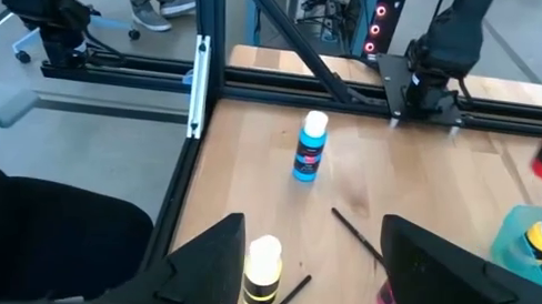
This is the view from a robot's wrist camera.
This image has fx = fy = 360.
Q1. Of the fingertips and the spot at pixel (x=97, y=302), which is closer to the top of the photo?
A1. the fingertips

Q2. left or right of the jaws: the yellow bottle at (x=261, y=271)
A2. left

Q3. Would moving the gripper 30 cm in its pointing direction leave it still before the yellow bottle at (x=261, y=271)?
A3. no

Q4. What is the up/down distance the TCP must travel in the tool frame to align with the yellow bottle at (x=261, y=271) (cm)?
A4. 13.5 cm down

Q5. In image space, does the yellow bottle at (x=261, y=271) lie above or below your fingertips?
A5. below

